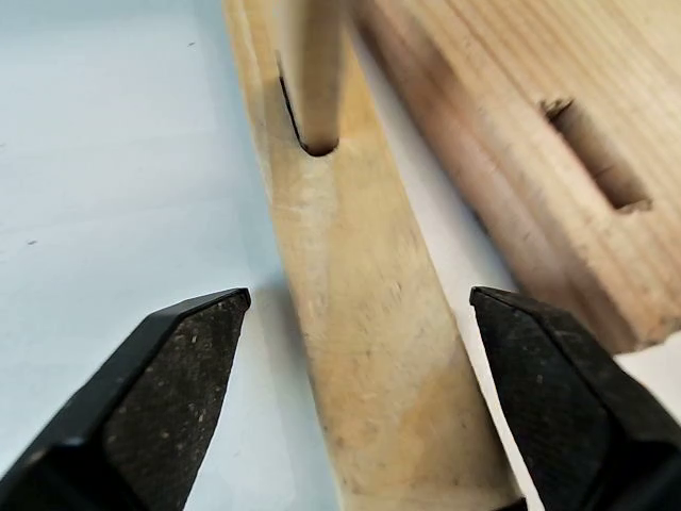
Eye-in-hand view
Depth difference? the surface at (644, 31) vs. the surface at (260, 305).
0.023 m.

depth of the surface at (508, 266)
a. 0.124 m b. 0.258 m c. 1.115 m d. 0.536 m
a

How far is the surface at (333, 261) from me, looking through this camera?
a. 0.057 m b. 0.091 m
b

